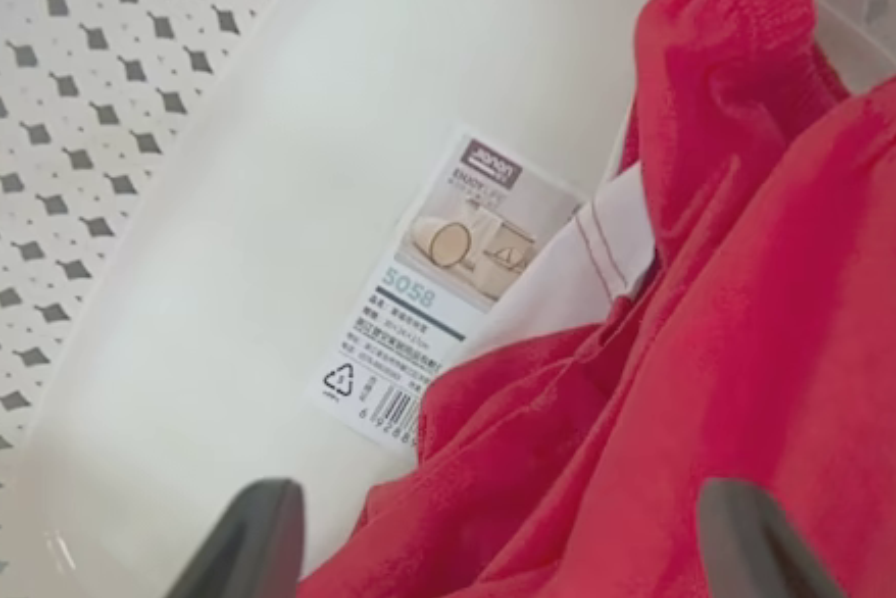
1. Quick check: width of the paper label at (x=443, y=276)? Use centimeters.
3.3 cm
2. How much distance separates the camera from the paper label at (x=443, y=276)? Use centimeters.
27.7 cm
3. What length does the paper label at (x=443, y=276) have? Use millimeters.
87 mm
